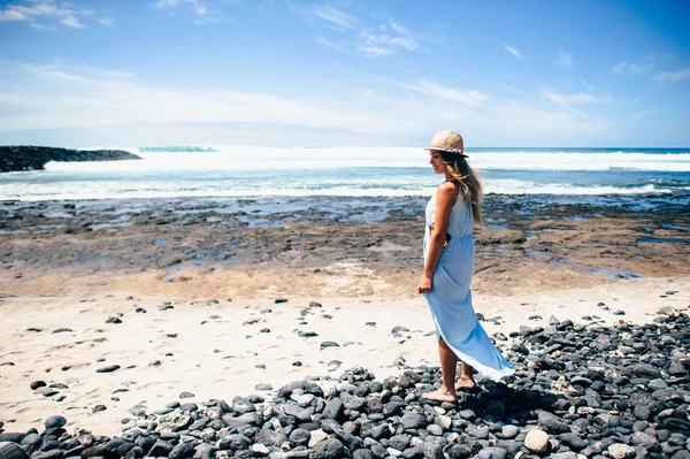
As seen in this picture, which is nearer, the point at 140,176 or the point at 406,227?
the point at 406,227

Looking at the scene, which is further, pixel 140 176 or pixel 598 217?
pixel 140 176

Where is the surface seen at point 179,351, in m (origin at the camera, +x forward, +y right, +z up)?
(4.80, -1.78, -1.32)

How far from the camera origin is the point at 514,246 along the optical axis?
1053cm

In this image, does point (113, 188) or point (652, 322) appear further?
point (113, 188)

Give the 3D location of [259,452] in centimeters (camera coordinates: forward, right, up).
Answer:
(299, -58, -150)

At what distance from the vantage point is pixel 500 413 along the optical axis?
11.2 ft

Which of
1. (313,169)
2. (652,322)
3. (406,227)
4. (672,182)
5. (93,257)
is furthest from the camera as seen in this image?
(313,169)

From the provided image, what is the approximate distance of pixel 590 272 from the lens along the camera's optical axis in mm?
8359

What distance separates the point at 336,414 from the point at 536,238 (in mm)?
9535

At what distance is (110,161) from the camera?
150 ft

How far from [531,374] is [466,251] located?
5.08 ft

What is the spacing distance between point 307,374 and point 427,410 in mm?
1275

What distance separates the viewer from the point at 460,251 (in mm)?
3367

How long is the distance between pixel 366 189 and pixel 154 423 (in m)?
21.3

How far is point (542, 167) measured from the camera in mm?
39844

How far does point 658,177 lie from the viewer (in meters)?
31.5

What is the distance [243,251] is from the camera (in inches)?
400

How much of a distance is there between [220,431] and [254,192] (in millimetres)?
19683

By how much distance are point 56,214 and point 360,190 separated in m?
13.7

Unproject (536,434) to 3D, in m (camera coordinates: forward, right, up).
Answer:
(3.02, 1.30, -1.39)

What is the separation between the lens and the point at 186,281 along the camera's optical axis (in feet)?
26.3

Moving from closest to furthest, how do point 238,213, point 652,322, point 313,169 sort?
point 652,322
point 238,213
point 313,169
